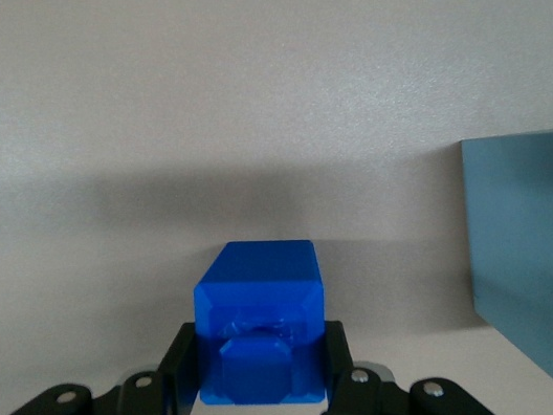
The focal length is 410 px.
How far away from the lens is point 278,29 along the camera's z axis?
0.195 m

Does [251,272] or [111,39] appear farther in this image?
[111,39]

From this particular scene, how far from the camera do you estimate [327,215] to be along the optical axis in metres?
0.205

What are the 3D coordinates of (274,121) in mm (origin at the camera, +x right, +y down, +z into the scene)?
(-1, -43, 201)

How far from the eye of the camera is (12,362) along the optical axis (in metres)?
0.220

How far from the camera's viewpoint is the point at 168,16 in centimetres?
19.6

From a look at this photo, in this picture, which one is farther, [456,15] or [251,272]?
[456,15]

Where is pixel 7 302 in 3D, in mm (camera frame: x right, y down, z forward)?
(-141, 50, 216)

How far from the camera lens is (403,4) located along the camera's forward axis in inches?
7.55

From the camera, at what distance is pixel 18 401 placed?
0.223m

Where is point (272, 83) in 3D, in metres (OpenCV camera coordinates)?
(-0.002, -0.062, 0.198)

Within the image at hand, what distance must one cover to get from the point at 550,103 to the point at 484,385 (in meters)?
0.151

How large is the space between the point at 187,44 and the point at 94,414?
16.2 cm

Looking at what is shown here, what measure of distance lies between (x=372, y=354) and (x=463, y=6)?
0.183 meters

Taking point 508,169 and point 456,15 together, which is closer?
point 508,169

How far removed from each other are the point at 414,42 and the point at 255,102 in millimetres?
84

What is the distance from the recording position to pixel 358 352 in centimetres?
21.3

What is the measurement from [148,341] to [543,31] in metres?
0.255

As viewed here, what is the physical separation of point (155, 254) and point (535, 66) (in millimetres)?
214

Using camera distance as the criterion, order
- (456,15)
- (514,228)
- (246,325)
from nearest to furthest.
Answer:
(246,325) → (514,228) → (456,15)

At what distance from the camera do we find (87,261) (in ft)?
0.696

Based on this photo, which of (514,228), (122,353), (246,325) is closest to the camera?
(246,325)

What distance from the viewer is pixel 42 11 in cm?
19.8
